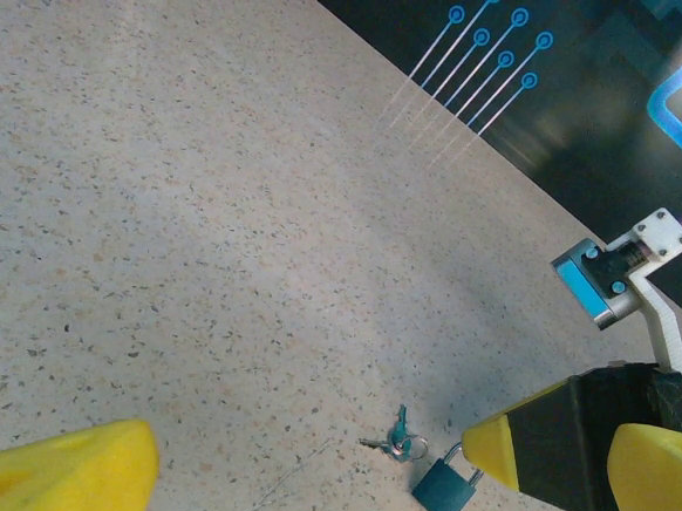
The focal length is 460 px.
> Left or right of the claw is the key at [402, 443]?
right
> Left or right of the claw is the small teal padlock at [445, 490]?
right
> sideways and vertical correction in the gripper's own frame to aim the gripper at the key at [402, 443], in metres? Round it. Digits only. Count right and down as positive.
0.01, 0.13
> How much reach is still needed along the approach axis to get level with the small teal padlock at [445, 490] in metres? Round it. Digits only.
0.10
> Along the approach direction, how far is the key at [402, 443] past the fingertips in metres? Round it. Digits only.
0.12
